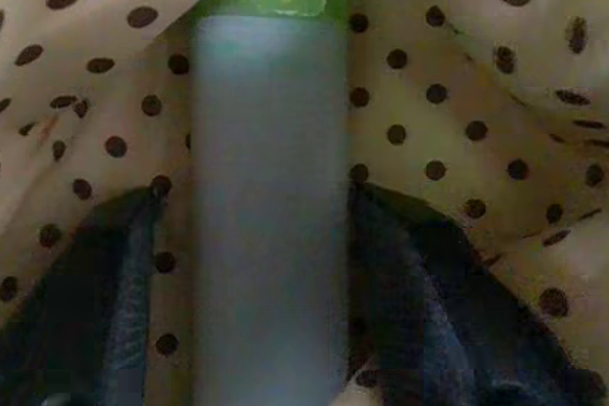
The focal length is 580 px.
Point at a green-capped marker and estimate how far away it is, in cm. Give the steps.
Position in the image: (274, 187)
Endpoints: (195, 195), (346, 196)
Apparent size = √((346 − 195)² + (196 − 195)²) = 151 px
True size ≈ 2.4 cm
Distance from the camera = focal length × true size ÷ apparent size = 580 × 2.4 ÷ 151 = 9.2 cm
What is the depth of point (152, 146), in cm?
10.1
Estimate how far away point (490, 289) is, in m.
0.068
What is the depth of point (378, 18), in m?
0.097
